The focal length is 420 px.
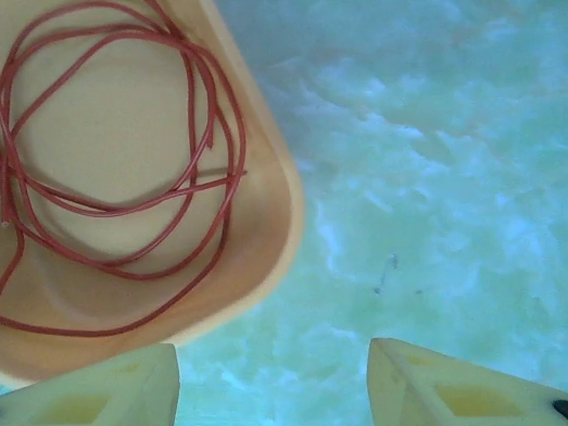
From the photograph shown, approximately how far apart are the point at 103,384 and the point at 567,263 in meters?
0.27

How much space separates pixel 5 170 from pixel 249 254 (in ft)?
0.47

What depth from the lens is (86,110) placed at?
0.24 metres

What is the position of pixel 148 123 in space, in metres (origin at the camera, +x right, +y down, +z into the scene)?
(-0.079, -0.052, 0.240)

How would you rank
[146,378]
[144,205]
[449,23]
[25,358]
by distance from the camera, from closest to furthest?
[146,378]
[25,358]
[144,205]
[449,23]

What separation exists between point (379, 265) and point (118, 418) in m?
0.21

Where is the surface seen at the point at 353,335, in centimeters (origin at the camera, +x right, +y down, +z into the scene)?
(4.0, 7.1, 25.0)

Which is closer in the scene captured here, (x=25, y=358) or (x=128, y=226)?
(x=25, y=358)

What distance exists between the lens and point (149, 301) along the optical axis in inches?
9.29

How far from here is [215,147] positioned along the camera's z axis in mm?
241

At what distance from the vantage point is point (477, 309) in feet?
0.84

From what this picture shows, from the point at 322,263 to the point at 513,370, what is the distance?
0.424 feet

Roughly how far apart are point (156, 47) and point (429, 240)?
196 mm

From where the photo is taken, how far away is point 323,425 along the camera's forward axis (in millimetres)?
249

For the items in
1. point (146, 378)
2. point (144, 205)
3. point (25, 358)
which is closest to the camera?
point (146, 378)

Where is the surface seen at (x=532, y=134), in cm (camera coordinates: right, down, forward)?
(15.0, -4.8, 25.9)

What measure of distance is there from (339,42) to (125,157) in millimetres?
144

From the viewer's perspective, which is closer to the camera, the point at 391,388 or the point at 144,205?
the point at 391,388

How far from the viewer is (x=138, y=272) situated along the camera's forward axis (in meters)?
0.24

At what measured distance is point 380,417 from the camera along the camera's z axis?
0.286 feet

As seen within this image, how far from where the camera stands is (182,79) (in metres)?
0.24

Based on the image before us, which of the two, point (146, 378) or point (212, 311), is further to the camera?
point (212, 311)

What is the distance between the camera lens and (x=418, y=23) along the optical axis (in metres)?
0.26
